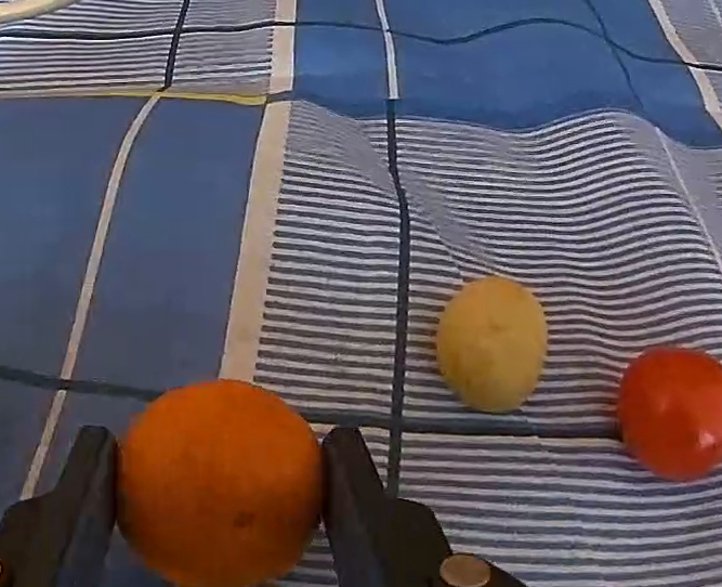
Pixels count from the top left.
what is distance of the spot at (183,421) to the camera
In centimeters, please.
approx. 10.6 cm
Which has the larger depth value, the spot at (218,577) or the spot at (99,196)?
the spot at (99,196)
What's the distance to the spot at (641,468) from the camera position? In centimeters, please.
approx. 13.7 cm
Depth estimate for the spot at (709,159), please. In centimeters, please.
approx. 20.2 cm
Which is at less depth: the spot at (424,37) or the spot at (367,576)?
the spot at (367,576)
